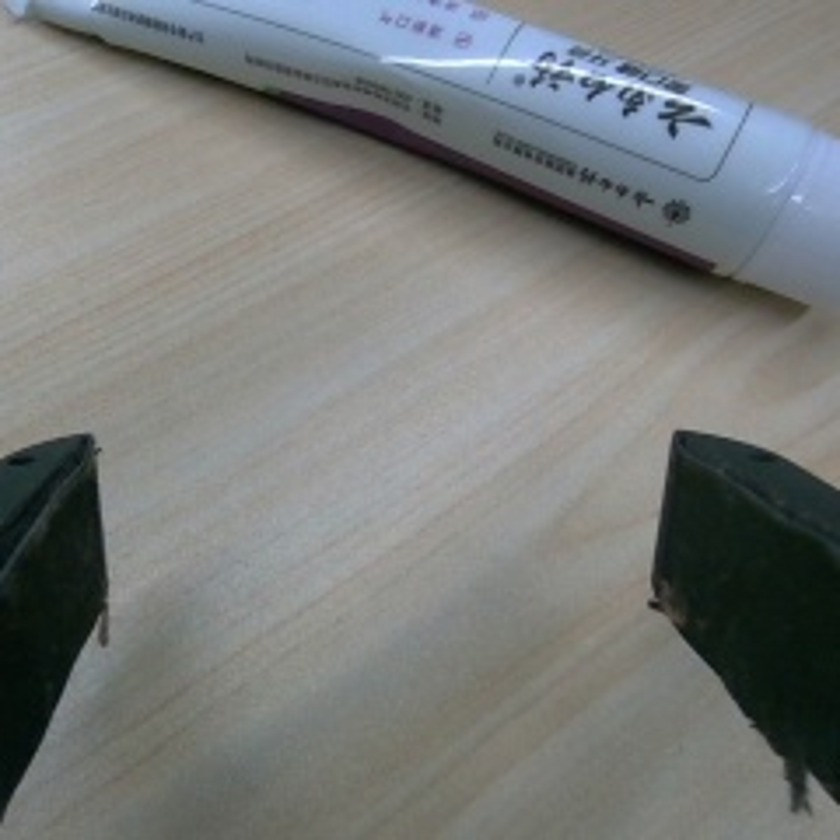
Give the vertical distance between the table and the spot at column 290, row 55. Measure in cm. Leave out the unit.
1.6
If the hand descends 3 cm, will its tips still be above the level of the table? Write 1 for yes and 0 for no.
0
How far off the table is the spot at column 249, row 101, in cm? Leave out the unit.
0.0
